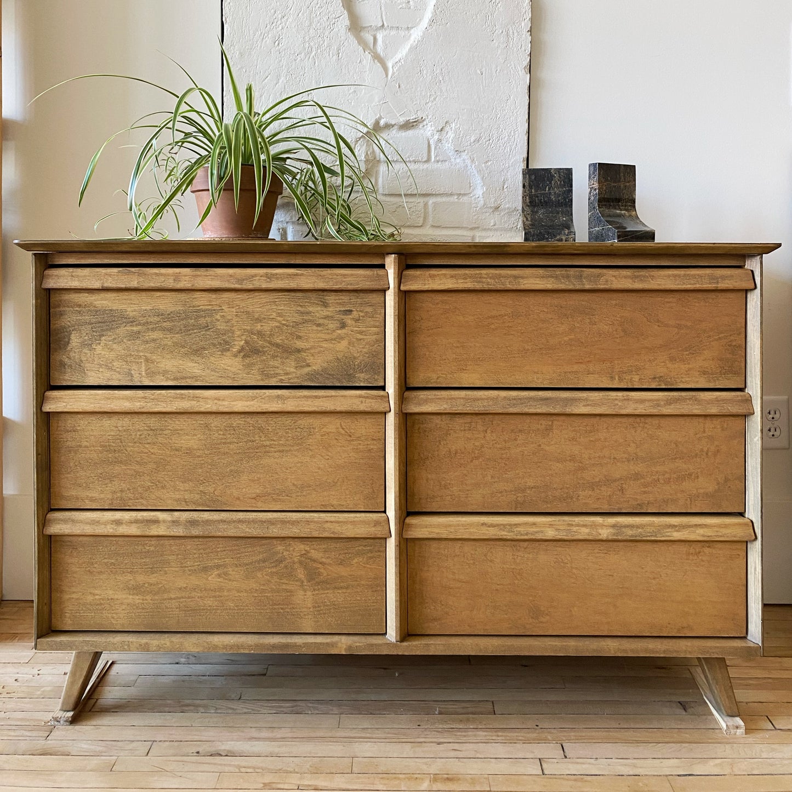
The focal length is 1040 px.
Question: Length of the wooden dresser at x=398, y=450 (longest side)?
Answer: 1.24m.

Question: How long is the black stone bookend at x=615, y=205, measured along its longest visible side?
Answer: 0.16m.

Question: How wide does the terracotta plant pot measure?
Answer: 0.14m.

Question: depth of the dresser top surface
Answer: 1.77m.

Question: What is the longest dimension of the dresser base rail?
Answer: 1.23m.

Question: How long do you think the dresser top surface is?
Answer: 1.28m.

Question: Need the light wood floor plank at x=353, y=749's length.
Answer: 0.69m.

